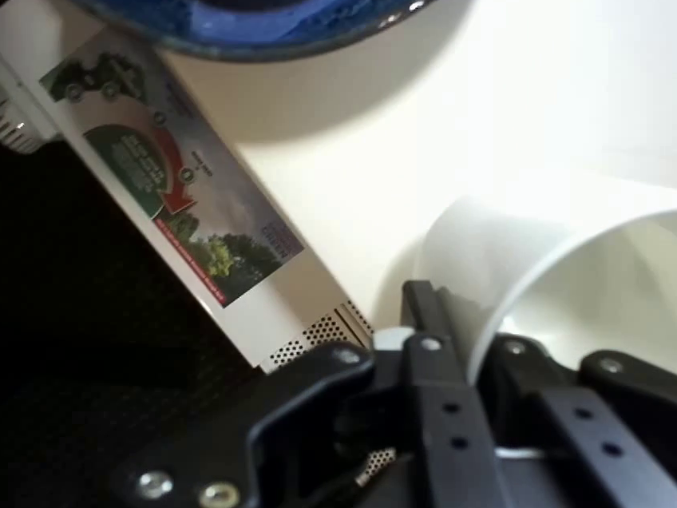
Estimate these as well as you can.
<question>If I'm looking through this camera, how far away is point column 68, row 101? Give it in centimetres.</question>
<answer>41.0 centimetres</answer>
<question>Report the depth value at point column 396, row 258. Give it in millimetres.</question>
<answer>266 millimetres</answer>
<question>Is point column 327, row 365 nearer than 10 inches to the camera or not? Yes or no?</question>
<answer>yes</answer>
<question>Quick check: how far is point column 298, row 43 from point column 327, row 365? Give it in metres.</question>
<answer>0.113 metres</answer>
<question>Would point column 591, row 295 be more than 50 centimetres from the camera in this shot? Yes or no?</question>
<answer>no</answer>
